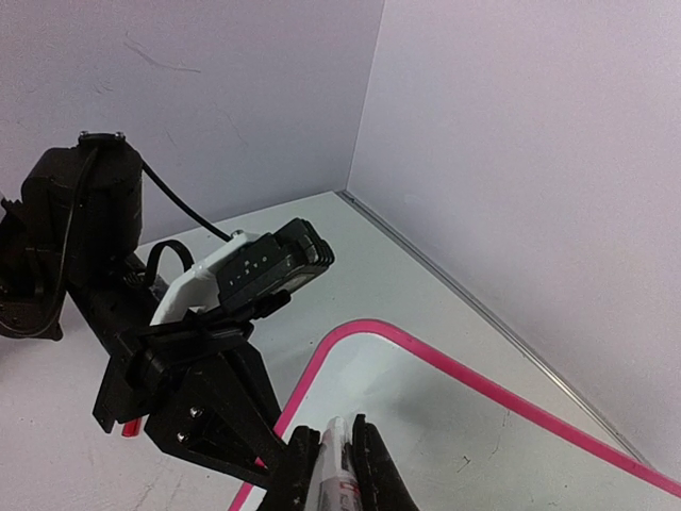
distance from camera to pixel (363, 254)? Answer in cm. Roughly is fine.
59

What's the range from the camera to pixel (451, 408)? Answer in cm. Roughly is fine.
14

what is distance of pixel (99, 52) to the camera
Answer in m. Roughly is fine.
0.34

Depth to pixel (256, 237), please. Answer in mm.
160

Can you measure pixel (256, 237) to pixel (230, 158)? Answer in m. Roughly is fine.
0.44

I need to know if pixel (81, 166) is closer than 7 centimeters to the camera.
No.

